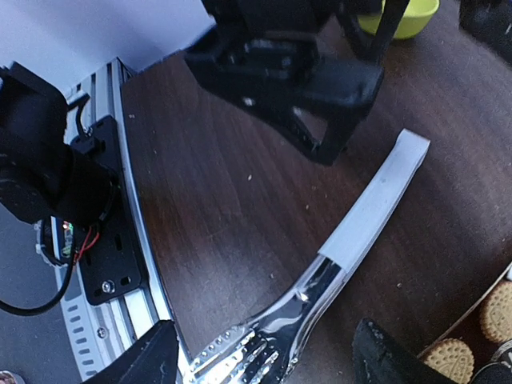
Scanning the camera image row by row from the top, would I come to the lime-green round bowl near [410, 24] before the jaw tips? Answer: yes
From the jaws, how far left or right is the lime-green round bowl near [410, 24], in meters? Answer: 0.145 m to the right
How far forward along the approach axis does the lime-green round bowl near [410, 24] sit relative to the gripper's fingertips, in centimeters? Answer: 19.1 cm
